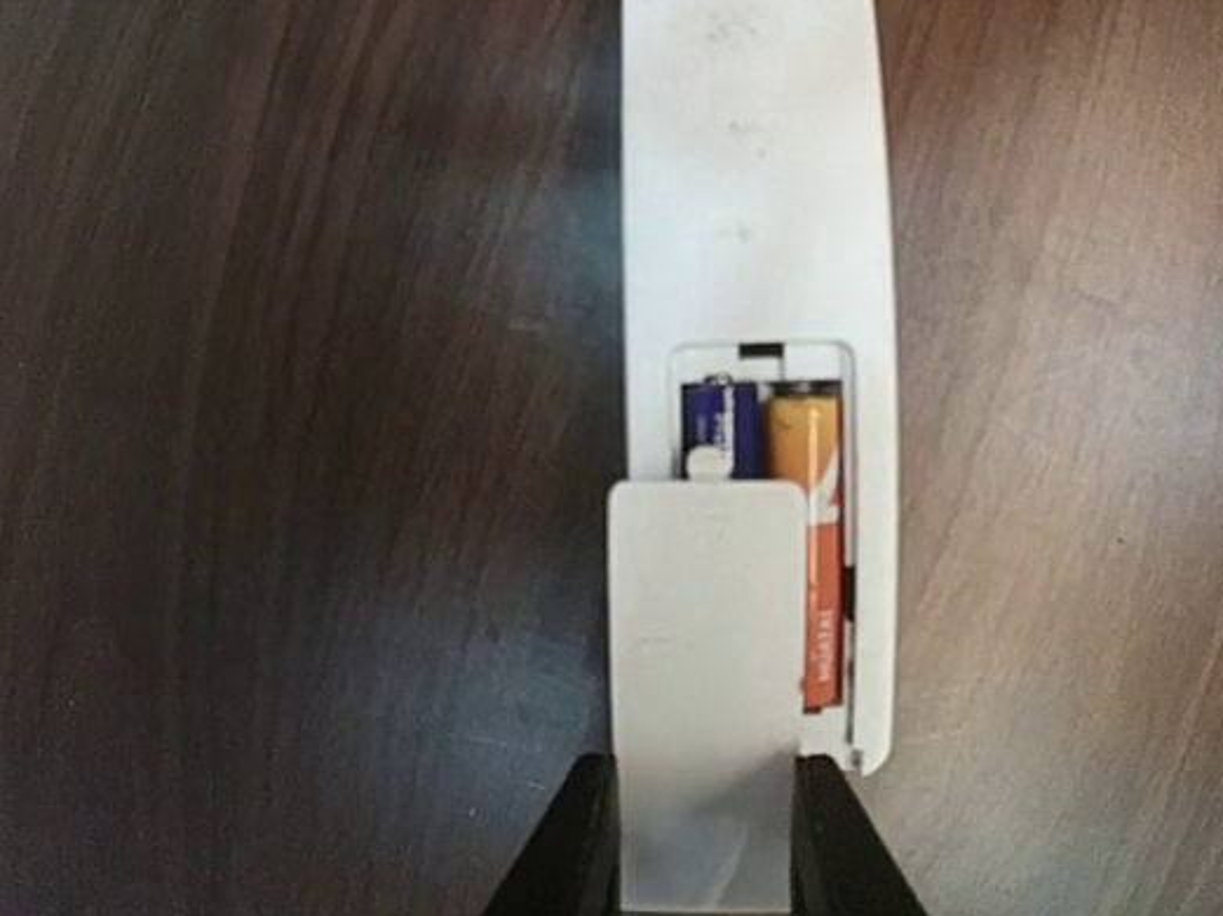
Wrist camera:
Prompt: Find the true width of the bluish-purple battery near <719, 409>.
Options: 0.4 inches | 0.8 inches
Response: 0.4 inches

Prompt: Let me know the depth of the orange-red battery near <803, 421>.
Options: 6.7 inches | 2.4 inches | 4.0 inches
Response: 4.0 inches

